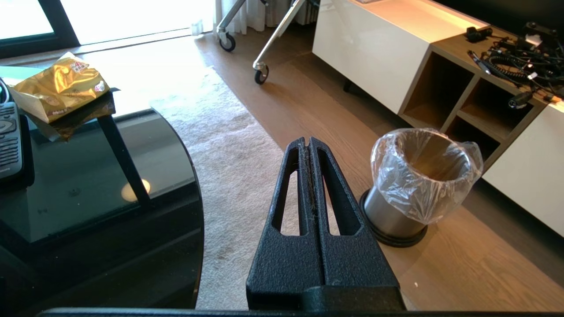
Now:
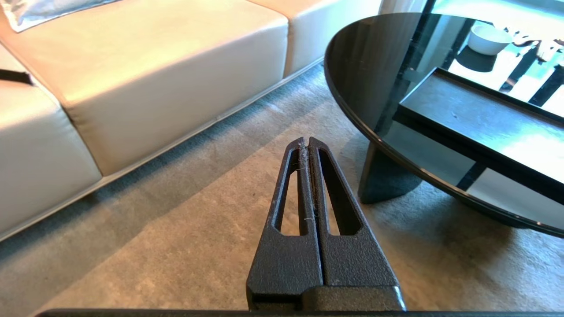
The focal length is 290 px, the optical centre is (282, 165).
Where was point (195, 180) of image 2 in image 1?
hidden
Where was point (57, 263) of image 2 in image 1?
out of view
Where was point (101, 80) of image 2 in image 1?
out of view
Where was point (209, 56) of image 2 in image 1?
hidden
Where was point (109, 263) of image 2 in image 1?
out of view
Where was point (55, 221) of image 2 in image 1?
out of view
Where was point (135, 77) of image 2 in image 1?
out of view
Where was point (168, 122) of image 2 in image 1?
hidden
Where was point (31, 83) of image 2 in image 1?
out of view
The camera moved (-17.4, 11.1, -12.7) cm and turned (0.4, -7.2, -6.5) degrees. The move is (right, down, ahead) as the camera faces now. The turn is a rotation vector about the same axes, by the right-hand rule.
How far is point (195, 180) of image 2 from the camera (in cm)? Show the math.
Match in image 1: hidden, so can't triangulate
Estimated depth ≈ 103.2 cm
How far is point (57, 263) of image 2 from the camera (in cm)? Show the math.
Match in image 1: out of view, so can't triangulate
Estimated depth ≈ 80.6 cm
